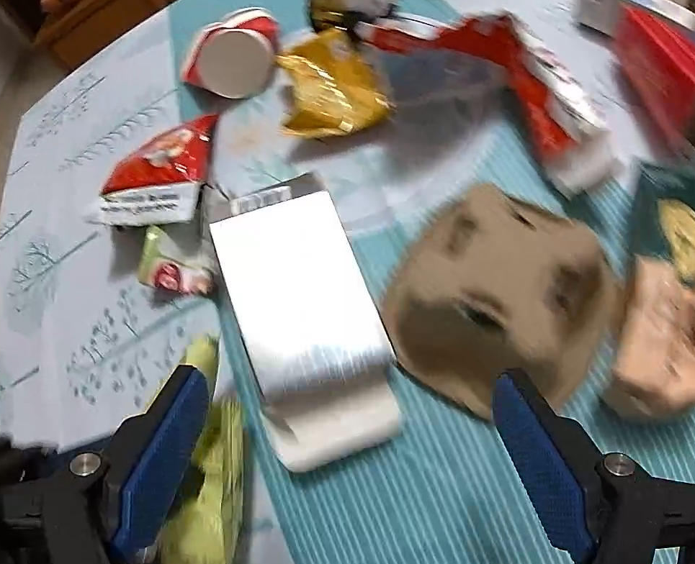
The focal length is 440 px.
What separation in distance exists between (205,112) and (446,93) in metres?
0.194

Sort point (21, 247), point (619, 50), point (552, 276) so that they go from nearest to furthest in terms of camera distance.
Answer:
point (552, 276) → point (619, 50) → point (21, 247)

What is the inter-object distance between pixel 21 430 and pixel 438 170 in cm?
35.7

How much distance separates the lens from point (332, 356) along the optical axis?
0.190 meters

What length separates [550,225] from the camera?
17.0 centimetres

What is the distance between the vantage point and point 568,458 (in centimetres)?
7.6

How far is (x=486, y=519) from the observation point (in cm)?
17.0

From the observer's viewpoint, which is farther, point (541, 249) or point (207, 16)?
point (207, 16)

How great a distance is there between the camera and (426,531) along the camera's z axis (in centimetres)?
17.5

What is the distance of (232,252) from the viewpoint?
7.99 inches

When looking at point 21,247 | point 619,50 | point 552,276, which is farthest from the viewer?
point 21,247

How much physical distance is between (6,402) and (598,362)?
0.417m

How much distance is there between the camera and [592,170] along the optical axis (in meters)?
0.189

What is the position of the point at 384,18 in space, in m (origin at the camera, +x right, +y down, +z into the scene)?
(0.028, -0.196, 0.287)

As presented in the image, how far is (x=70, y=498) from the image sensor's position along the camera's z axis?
0.207ft

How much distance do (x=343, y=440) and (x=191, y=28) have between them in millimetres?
443

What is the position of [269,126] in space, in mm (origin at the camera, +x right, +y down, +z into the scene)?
(-54, -107, 291)

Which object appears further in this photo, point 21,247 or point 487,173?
point 21,247

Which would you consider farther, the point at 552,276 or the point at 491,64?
the point at 491,64

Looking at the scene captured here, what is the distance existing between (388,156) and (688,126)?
0.176 metres

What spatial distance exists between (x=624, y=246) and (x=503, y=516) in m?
0.143

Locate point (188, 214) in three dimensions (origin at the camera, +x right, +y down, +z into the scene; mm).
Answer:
(-96, -40, 252)

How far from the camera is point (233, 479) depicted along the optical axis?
0.179 meters
